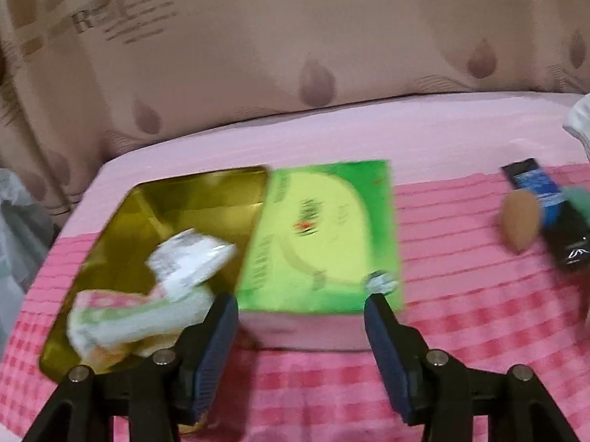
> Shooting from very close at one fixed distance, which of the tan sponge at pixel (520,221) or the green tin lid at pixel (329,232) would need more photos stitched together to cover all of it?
The green tin lid.
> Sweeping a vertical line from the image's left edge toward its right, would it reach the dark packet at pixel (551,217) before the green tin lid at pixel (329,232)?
No.
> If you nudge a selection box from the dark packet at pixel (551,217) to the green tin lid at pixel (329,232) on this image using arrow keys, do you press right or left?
Left.
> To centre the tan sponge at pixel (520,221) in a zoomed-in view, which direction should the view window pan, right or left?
Right.
